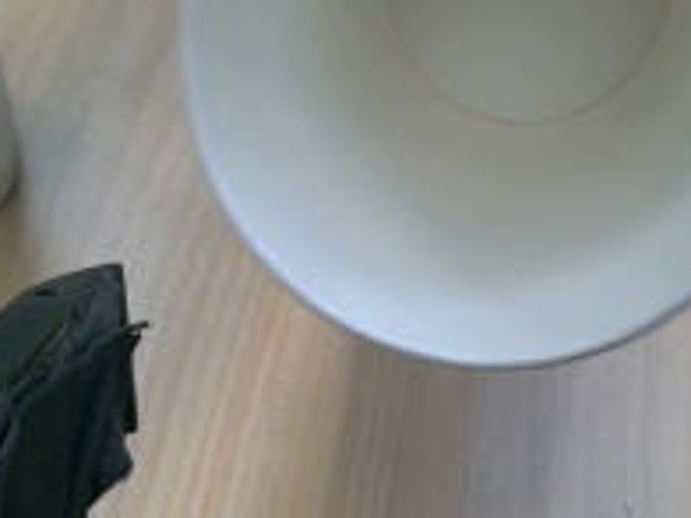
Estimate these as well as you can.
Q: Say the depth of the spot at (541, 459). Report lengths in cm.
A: Depth: 23 cm.
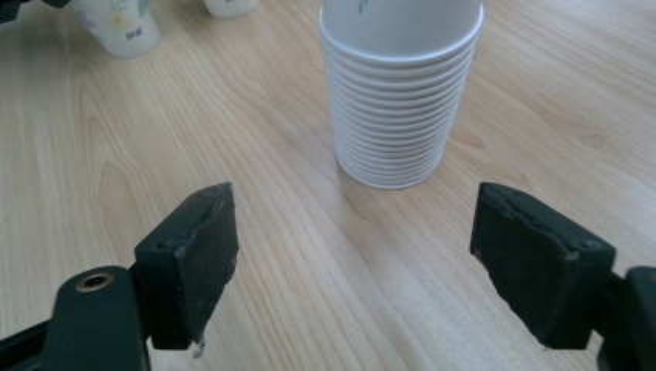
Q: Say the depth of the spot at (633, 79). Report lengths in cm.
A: Depth: 24 cm.
